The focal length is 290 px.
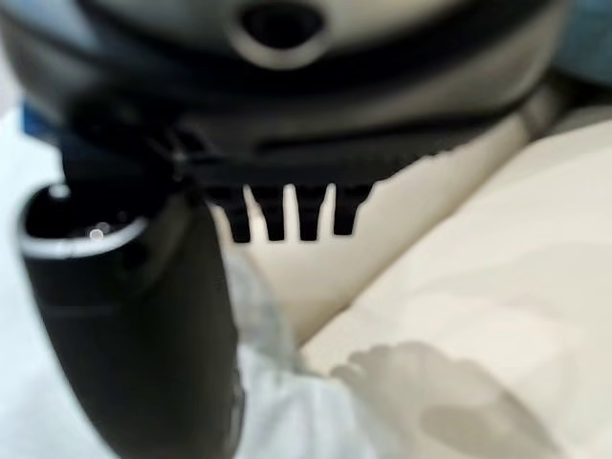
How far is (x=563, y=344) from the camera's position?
17.8cm

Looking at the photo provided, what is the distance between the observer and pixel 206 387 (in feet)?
0.277

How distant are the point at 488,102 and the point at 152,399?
100mm

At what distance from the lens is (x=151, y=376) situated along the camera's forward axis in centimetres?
7.2

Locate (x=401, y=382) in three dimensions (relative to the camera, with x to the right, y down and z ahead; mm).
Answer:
(76, 113, 228)

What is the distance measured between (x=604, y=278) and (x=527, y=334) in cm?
6.2

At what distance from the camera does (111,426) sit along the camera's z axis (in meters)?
0.076

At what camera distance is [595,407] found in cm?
14.8

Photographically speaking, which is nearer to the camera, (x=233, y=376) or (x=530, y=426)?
(x=233, y=376)

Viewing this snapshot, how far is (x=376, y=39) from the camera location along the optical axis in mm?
42

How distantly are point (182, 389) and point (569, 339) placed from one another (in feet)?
0.731

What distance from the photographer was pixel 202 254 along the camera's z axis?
0.076 m

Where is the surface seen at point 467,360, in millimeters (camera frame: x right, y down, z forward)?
(117, 88, 208)

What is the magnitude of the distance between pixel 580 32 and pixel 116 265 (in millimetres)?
555

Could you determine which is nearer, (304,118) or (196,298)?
(304,118)

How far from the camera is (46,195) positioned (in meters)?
0.061

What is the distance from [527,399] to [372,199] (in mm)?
239

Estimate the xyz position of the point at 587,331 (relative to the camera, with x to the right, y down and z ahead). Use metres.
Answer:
(0.174, 0.057, 0.175)

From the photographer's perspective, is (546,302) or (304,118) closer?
(304,118)

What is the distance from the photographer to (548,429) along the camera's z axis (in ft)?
0.508

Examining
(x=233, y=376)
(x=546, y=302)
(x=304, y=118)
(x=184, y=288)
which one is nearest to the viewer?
(x=304, y=118)

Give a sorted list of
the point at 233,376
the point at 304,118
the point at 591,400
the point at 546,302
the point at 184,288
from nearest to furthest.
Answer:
the point at 304,118 < the point at 184,288 < the point at 233,376 < the point at 591,400 < the point at 546,302

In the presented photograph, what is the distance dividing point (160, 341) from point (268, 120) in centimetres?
5.7
